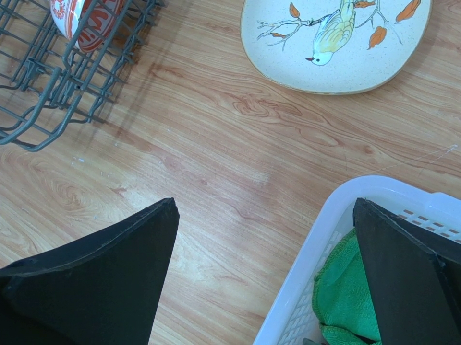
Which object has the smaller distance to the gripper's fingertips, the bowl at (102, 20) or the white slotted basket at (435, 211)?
white slotted basket
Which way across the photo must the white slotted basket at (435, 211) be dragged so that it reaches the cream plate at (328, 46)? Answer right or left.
left
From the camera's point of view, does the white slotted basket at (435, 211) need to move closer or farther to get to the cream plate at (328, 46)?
farther
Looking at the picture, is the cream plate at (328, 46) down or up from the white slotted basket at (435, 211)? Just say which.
up
